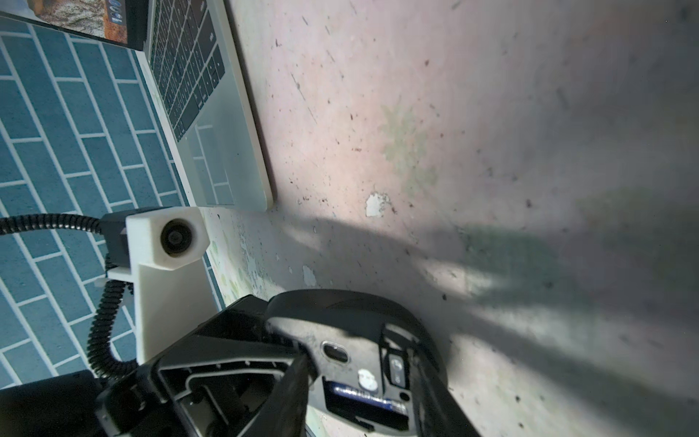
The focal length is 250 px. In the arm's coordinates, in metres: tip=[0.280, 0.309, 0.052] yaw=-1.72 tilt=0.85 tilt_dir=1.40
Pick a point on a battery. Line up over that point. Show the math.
Battery: at (363, 397)
Where the gripper would land: (373, 350)
Gap right in the picture ≈ -0.002 m
Gap up in the picture ≈ -0.029 m
Picture right, in the arm's axes = (cos(yaw), sin(yaw)) = (cos(-1.72), sin(-1.72)) = (-0.149, -0.989)
Picture up, in the arm's axes = (-sin(yaw), cos(yaw)) = (0.989, -0.149)
Move = gap right * picture right + gap up * picture up = -0.002 * (-0.149, -0.989) + (-0.029) * (0.989, -0.149) = (-0.028, 0.006) m
New position = tip + move = (0.280, 0.309) + (-0.028, 0.006) = (0.252, 0.315) m
Distance to move = sqrt((-0.028)^2 + 0.006^2) = 0.029 m
Lined up before the move (within 0.02 m)? 0.029 >= 0.02, so no
